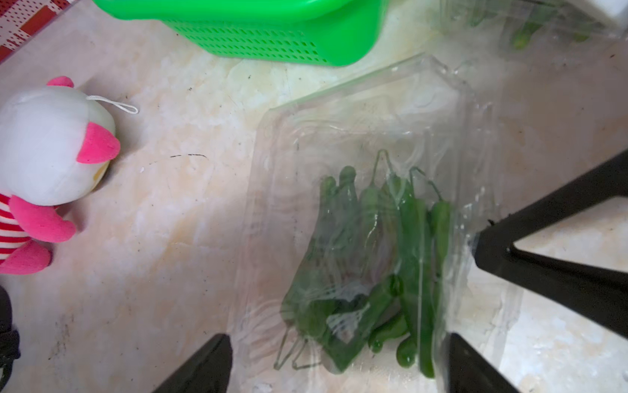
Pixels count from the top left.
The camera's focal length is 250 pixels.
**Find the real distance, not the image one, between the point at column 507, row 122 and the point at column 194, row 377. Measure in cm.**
~22.5 cm

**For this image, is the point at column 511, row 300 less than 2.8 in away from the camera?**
No

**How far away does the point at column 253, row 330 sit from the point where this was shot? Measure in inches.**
~8.3 in

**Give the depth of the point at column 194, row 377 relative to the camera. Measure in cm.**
~7.6 cm

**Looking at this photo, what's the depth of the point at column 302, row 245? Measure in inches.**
~8.2 in

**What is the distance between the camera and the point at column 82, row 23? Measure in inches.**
~15.7 in

